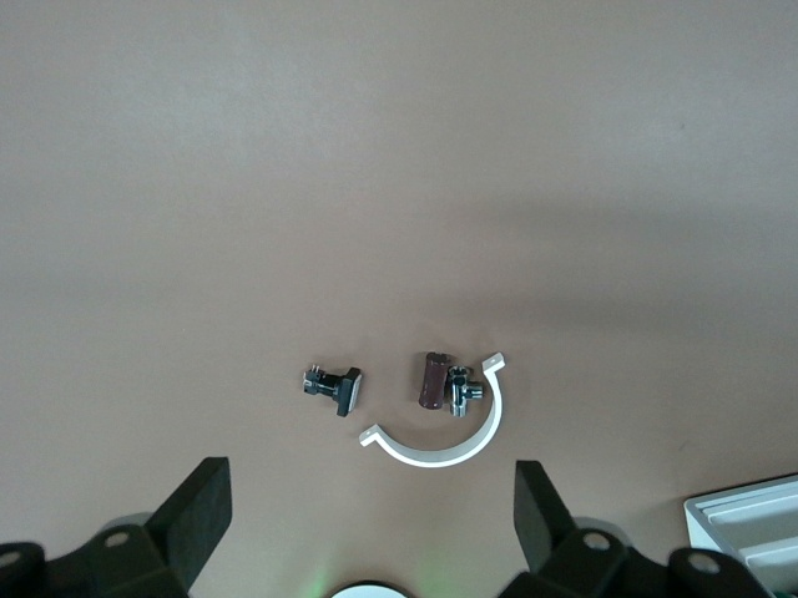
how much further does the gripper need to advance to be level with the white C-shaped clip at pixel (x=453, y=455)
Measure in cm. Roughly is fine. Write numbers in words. forty-one centimetres
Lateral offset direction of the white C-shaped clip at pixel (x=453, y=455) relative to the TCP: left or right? right
